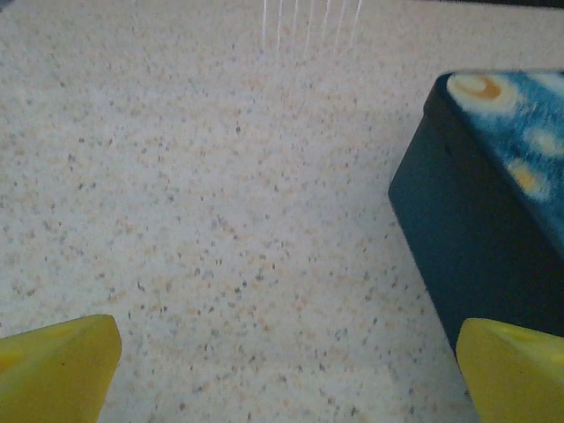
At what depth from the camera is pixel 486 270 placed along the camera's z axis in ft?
0.42

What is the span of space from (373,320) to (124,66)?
0.26 m

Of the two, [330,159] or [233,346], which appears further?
[330,159]

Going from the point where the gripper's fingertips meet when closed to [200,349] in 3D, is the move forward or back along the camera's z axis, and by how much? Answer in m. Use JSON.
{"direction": "forward", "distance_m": 0.052}

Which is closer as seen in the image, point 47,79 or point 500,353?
point 500,353

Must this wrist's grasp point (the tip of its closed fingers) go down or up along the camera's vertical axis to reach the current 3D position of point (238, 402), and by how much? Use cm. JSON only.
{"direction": "down", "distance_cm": 4.1}

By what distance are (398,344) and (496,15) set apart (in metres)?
0.41

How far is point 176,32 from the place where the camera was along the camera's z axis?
308 millimetres

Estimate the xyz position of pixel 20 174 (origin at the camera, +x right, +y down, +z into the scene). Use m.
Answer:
(-0.151, -0.021, 0.196)

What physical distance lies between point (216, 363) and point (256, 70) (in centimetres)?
22.4

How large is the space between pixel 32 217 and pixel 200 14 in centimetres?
25.3

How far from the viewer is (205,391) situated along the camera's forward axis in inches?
5.35

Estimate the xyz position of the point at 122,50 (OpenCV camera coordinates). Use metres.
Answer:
(-0.133, -0.134, 0.284)

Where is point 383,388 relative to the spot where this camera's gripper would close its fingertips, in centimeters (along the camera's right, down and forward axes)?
(4.1, 3.9, 4.8)

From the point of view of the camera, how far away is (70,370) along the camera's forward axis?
75mm

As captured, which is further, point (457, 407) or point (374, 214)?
point (374, 214)

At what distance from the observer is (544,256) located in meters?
0.10

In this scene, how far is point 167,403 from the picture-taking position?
0.435ft

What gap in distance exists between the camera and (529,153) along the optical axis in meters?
0.12

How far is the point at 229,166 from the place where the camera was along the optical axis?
21.1cm

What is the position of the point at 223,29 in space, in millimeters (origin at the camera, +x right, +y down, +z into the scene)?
(-54, -169, 317)

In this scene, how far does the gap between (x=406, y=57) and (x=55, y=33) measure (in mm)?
309

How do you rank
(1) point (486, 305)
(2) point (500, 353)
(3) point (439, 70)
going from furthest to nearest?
(3) point (439, 70) > (1) point (486, 305) > (2) point (500, 353)

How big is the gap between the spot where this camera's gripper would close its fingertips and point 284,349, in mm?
60

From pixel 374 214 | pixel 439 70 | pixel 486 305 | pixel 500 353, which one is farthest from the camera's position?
pixel 439 70

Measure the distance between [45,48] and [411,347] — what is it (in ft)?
1.12

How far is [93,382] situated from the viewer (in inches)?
3.27
